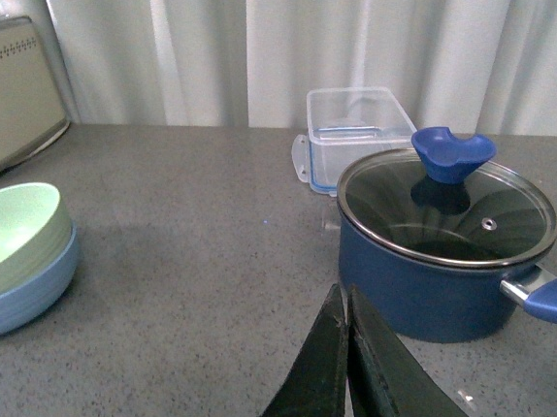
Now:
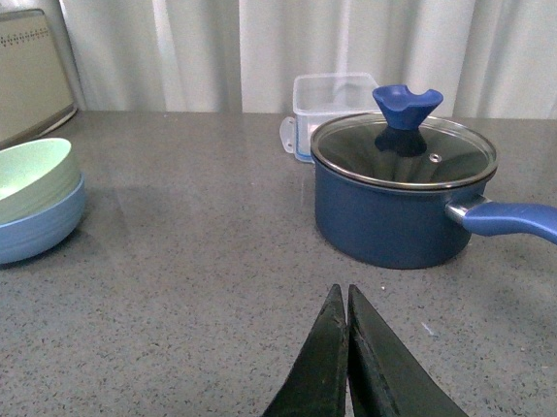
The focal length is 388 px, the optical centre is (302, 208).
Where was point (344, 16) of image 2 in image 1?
[361, 25]
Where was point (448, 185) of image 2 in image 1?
[505, 262]
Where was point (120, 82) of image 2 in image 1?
[117, 94]
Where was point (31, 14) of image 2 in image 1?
[17, 23]
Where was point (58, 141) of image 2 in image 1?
[47, 188]
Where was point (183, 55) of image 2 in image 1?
[185, 66]
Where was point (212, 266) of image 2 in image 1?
[225, 338]
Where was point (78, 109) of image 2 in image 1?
[70, 122]
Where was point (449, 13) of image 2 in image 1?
[478, 23]
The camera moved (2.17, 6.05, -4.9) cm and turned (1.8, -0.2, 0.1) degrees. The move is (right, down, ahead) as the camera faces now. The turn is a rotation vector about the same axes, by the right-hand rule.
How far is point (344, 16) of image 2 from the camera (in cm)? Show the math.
Match in image 1: (361, 25)
Lens distortion: small
Without the rotation = (361, 25) rotated by (-1.8, 0.2, -0.1) degrees = (361, 39)
Shift in y = 39 - 16 = 23 px
Pixels from centre = 39 - 208 = -169 px
Depth = (focal length * move down - pixels from centre * move ahead) / shift = (388 * 6.05 - (-169) * (-4.9)) / 23 = (2347.4 - 828.1) / 23 = 1519.3 / 23 = 66.1 cm
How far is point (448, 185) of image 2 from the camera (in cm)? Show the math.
Match in image 1: (505, 262)
Lens distortion: small
Without the rotation = (505, 262) rotated by (-1.8, 0.2, -0.1) degrees = (508, 274)
Shift in y = 274 - 185 = 89 px
Pixels from centre = 274 - 208 = 66 px
Depth = (focal length * move down - pixels from centre * move ahead) / shift = (388 * 6.05 - 66 * (-4.9)) / 89 = (2347.4 - (-323.4)) / 89 = 2670.8 / 89 = 30.0 cm
